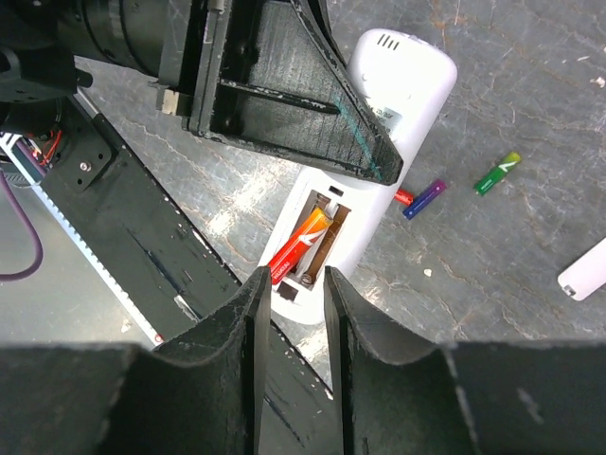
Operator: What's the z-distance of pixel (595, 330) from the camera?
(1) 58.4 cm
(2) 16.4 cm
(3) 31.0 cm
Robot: 3
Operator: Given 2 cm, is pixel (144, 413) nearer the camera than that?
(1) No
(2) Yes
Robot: 1
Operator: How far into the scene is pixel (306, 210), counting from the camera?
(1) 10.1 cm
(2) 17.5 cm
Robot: 2
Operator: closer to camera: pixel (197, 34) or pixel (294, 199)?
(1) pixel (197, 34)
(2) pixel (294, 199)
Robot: 1
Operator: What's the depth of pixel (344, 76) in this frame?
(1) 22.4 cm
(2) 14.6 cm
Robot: 2
